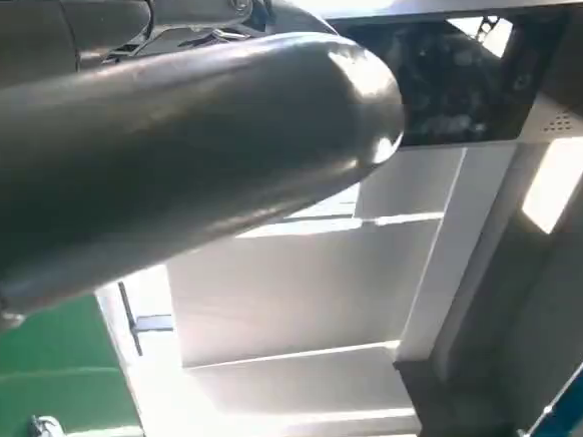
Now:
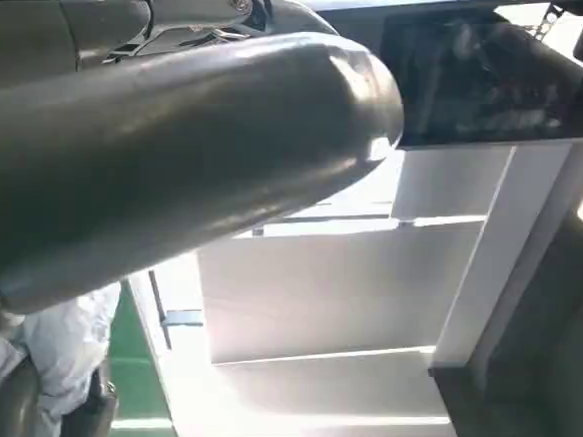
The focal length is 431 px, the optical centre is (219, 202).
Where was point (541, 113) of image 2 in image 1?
[467, 118]
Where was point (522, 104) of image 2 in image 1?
[450, 110]
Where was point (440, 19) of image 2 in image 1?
[374, 33]
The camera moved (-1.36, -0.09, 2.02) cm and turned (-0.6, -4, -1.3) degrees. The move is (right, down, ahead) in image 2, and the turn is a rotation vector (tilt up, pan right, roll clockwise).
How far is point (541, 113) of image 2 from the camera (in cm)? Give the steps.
In image 1: (467, 118)
Lens distortion: small
Corrected for the turn = (467, 118) rotated by (0.6, 4, 1.3) degrees = (511, 116)
Shift in x = 511 - 541 = -30 px
Pixels from centre = 511 - 219 = 292 px
Depth = (focal length · move right - pixels from centre · move ahead) / shift = (431 · (-1.36) - 292 · 2.02) / (-30) = (-586.16 - 589.84) / (-30) = -1176 / (-30) = 39.2 cm
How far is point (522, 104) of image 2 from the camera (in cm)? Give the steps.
In image 1: (450, 110)
Lens distortion: small
Corrected for the turn = (450, 110) rotated by (0.6, 4, 1.3) degrees = (493, 107)
Shift in x = 493 - 522 = -29 px
Pixels from centre = 493 - 219 = 274 px
Depth = (focal length · move right - pixels from centre · move ahead) / shift = (431 · (-1.36) - 274 · 2.02) / (-29) = (-586.16 - 553.48) / (-29) = -1139.64 / (-29) = 39.3 cm
